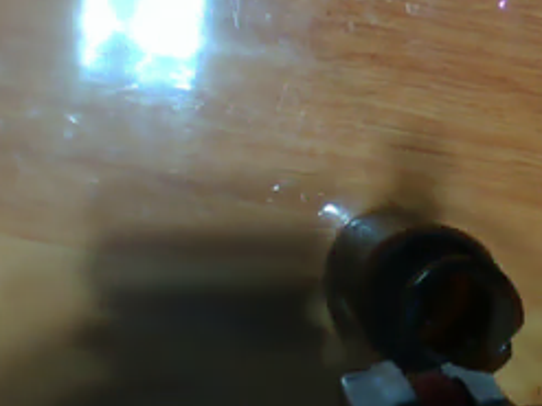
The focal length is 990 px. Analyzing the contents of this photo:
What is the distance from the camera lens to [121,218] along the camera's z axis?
0.42 m

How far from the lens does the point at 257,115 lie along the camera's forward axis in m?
0.42

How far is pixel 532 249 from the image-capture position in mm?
443

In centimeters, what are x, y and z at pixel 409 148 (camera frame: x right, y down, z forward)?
(6.0, -2.4, 43.2)

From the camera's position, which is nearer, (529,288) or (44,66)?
(44,66)

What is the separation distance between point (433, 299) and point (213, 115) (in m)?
0.13

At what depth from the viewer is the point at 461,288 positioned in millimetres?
339

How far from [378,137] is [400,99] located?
0.061 feet

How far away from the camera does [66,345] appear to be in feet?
1.38

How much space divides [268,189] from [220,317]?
59 millimetres

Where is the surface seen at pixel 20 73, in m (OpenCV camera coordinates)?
(-0.104, -0.054, 0.408)

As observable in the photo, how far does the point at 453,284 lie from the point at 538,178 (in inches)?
4.85

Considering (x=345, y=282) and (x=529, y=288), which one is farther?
(x=529, y=288)

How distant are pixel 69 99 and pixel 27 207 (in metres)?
0.05

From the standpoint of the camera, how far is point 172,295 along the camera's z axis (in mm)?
424

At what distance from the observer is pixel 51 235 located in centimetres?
41.5

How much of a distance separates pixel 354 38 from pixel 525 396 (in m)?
0.18

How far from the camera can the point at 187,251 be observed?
0.42 metres

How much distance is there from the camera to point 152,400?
0.43m

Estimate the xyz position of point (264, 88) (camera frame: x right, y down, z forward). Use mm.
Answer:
(-3, -49, 421)

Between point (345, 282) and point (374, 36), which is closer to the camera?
point (345, 282)
